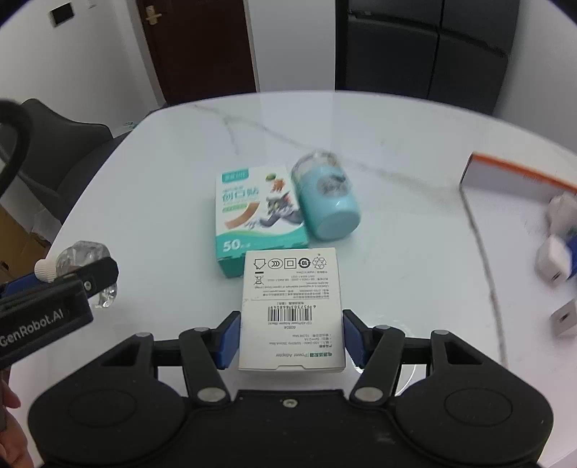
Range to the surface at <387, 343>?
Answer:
8.3 cm.
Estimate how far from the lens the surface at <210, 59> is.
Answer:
161.9 cm.
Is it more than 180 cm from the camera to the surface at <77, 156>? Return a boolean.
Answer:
False
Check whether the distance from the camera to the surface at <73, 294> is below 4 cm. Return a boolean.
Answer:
False
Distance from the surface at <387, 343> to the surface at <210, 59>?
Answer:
225.9 cm.
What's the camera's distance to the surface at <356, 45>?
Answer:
85.6 cm.
